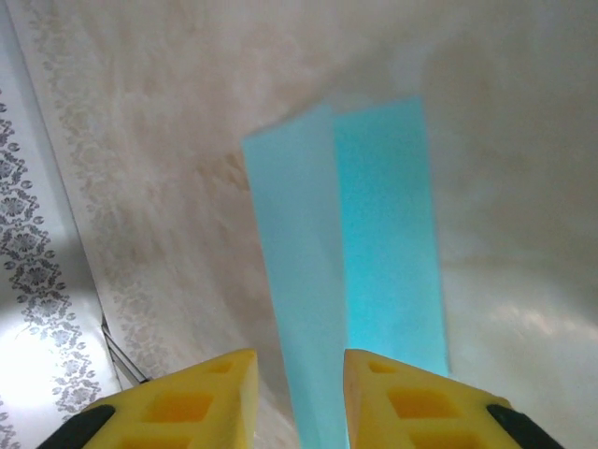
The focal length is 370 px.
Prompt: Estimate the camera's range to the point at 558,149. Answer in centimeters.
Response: The depth is 9 centimeters.

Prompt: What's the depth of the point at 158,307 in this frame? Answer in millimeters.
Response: 372 millimeters.

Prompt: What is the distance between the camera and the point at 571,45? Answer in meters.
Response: Roughly 0.08 meters from the viewpoint.

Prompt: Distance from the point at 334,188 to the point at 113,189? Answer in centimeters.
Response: That's roughly 31 centimeters.

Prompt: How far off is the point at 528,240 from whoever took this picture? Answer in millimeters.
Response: Roughly 99 millimeters from the viewpoint.

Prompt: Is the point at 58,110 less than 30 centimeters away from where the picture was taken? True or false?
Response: False

